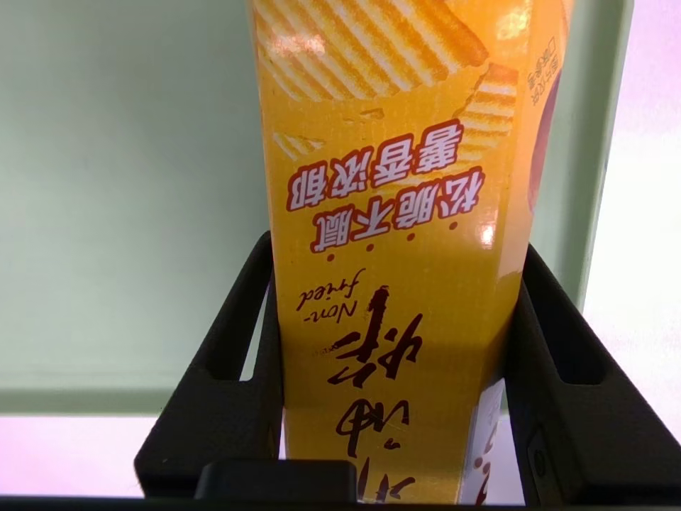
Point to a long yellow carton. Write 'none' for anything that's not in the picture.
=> (394, 213)
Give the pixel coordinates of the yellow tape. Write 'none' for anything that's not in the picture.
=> none
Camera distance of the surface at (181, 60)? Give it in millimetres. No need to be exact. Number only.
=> 165
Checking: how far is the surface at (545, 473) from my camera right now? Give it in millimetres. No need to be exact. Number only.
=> 79
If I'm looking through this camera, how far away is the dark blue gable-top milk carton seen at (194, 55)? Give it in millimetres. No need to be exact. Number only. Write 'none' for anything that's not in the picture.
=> none
